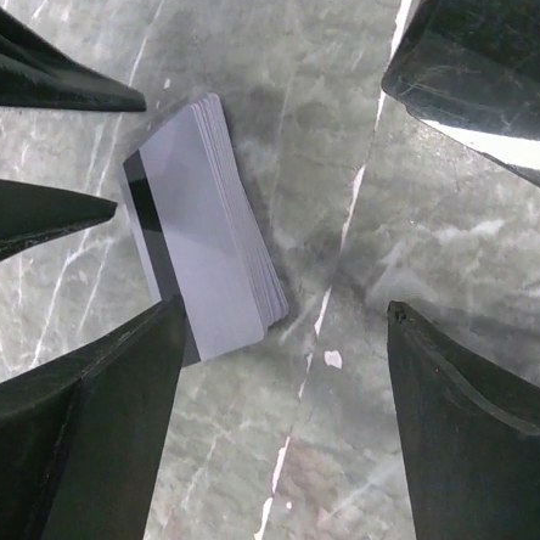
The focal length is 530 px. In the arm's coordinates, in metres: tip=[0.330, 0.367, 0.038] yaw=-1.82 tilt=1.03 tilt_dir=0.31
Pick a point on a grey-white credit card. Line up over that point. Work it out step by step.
Grey-white credit card: pixel (202, 251)
Going straight down, the gripper lands at: (336, 301)
Gap right in the image ≈ -0.050 m
Gap up in the image ≈ 0.015 m
Image right, in the arm's axes = (cos(yaw), sin(yaw)) = (cos(-1.82), sin(-1.82)) = (-0.247, -0.969)
Image up, in the arm's axes = (-sin(yaw), cos(yaw)) = (0.969, -0.247)
Move = gap right · image right + gap up · image up = -0.050 · (-0.247, -0.969) + 0.015 · (0.969, -0.247) = (0.027, 0.045) m
Target = tip + move = (0.330, 0.367) + (0.027, 0.045) = (0.357, 0.412) m
Length of the move = √(0.027² + 0.045²) = 0.052 m
Lined up before the move (within 0.02 m)? 0.052 ≥ 0.02, so no
